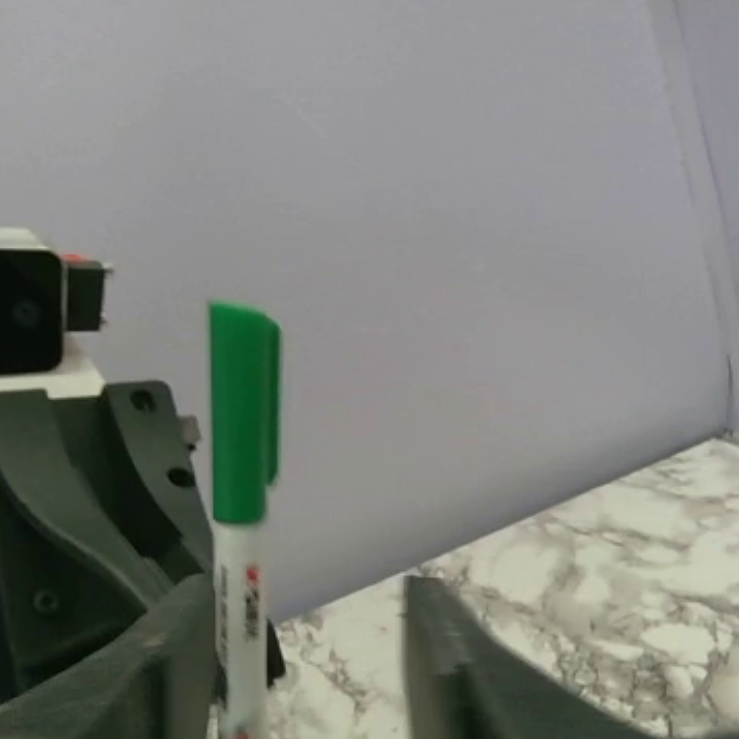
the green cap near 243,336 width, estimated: 12 mm.
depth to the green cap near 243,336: 150 mm.
